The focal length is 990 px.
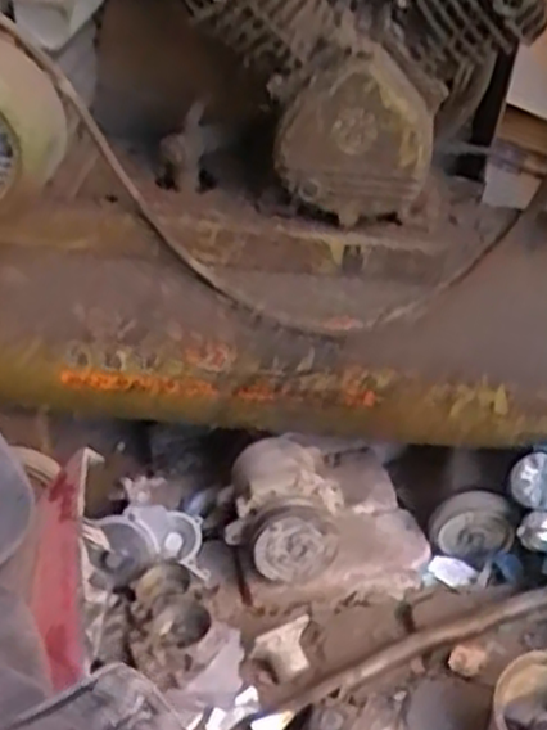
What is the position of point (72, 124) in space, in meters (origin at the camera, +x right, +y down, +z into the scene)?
(-0.190, -0.229, 0.965)

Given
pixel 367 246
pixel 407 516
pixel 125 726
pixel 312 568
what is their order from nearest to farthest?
pixel 125 726 → pixel 367 246 → pixel 312 568 → pixel 407 516

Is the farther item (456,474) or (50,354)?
(456,474)

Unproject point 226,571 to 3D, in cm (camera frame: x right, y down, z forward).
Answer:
(-5.7, 25.3, 121.0)

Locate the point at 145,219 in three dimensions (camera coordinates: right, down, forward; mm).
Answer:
(-130, -149, 1029)

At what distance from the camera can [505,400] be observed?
3.555 feet

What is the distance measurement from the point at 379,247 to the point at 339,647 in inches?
17.77

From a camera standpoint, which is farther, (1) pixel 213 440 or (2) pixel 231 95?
(1) pixel 213 440

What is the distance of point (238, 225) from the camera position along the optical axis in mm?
1017

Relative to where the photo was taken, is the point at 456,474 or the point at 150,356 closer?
the point at 150,356

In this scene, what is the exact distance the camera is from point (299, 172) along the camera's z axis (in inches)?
38.09

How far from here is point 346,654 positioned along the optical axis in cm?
110.1

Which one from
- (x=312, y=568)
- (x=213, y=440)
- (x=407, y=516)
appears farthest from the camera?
(x=213, y=440)

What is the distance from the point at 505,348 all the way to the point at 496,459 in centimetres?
14.2

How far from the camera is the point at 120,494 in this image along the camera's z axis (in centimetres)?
119.8

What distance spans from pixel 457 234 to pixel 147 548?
0.484 m

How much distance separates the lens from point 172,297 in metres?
1.049

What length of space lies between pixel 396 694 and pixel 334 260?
0.467 m

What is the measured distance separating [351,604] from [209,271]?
41.8 centimetres

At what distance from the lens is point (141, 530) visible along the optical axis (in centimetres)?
111.0

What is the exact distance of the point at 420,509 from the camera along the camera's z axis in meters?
1.293

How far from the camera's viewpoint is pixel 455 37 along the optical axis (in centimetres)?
91.2

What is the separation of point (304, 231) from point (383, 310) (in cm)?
11.6
